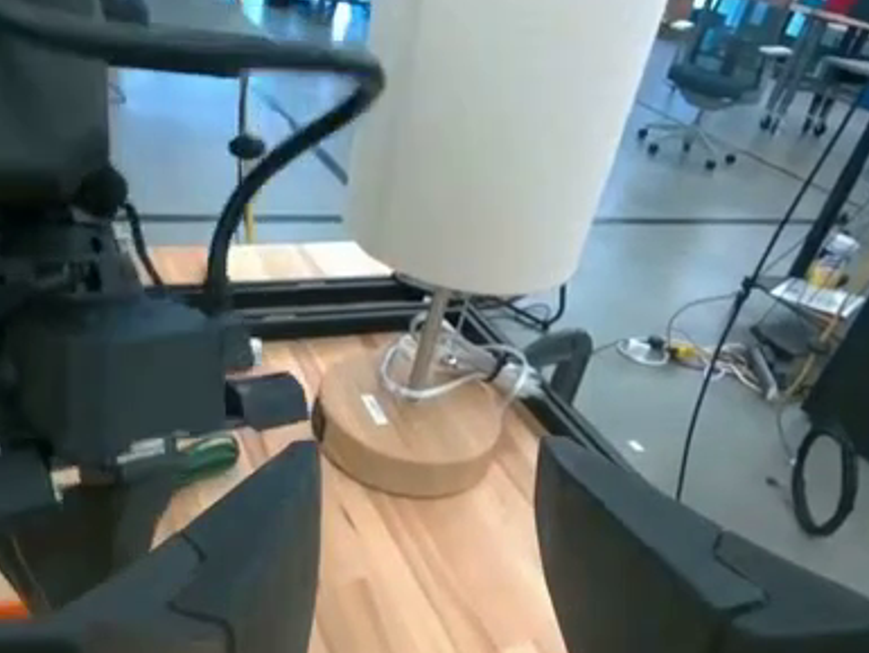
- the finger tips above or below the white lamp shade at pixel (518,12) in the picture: below
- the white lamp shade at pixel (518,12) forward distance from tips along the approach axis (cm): 28.5
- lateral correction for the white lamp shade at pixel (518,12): right
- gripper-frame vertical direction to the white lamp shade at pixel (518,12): up
